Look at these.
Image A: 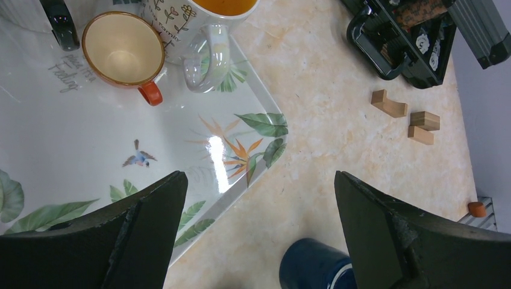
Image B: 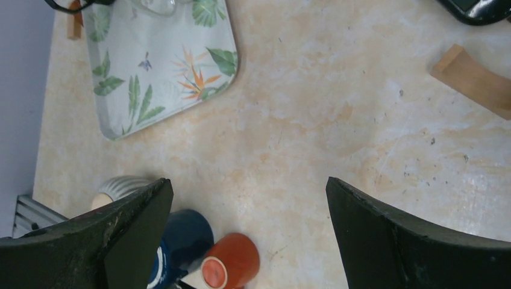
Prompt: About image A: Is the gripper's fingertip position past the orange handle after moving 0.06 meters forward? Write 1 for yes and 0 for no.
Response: 0

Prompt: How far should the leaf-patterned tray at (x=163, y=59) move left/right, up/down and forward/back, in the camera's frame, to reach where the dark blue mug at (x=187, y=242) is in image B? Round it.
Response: 0.06 meters to the right; 0.26 meters down; 0.09 meters back

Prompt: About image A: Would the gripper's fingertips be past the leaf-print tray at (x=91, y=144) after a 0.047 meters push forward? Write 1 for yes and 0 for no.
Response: 0

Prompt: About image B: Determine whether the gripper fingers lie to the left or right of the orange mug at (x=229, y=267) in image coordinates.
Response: right

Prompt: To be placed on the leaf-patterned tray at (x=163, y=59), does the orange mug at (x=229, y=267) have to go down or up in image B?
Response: up

